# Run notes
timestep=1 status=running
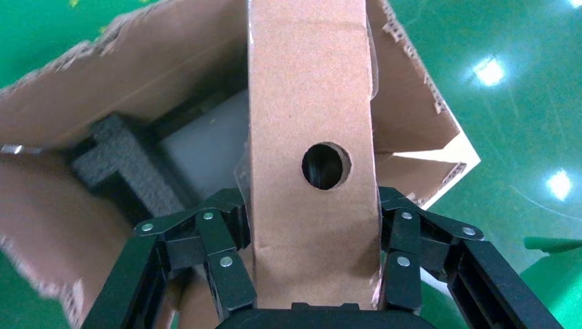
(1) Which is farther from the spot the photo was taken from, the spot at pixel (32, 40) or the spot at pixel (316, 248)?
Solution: the spot at pixel (32, 40)
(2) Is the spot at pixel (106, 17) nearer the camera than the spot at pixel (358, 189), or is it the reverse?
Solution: the spot at pixel (358, 189)
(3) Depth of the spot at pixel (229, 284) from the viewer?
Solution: 3.2 in
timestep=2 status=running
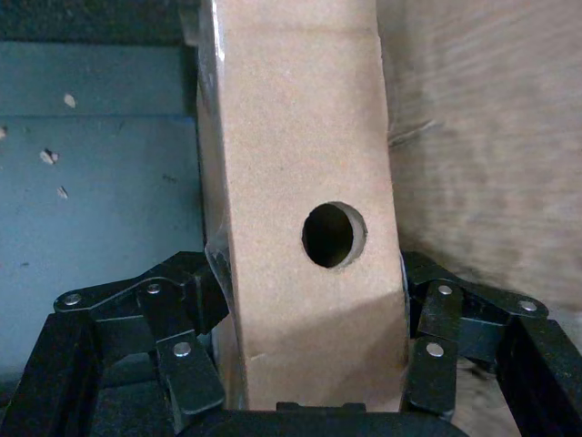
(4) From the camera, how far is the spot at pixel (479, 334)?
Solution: 4.4 in
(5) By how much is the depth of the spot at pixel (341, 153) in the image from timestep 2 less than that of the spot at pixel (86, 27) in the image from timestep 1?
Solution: 11.8 in
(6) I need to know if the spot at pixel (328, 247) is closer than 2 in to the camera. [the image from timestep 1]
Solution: no
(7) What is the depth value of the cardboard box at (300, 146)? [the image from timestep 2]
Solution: 4.5 in
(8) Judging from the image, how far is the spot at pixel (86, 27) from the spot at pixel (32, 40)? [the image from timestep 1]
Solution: 2.8 in
